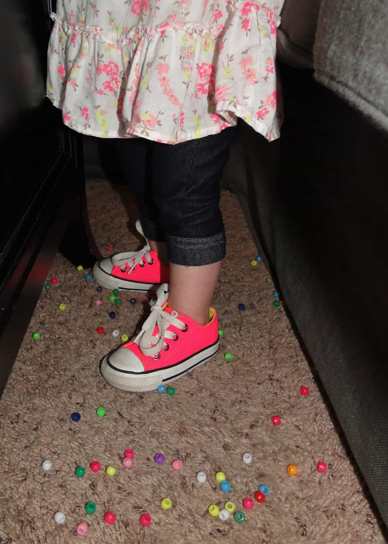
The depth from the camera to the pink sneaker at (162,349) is 0.709 meters.
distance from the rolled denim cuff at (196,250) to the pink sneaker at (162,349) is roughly 0.118 meters
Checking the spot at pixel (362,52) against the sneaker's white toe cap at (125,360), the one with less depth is the spot at pixel (362,52).
